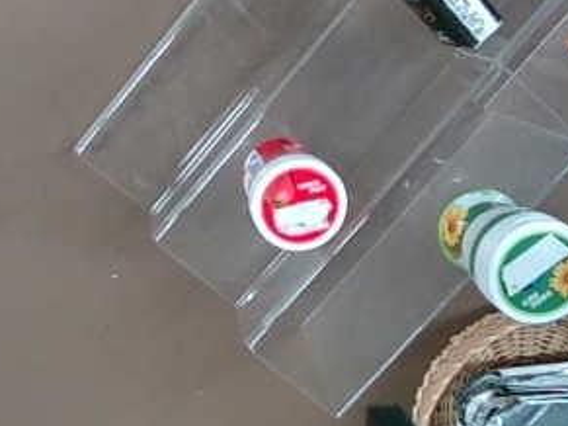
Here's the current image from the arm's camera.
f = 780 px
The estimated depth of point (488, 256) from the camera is 15.9 in.
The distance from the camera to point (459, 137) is 19.6 in.
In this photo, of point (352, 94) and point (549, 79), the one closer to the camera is point (549, 79).
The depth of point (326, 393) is 21.8 in.
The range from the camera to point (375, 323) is 21.7 in.
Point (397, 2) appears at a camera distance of 23.3 in.
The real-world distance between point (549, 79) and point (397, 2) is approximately 5.2 in.
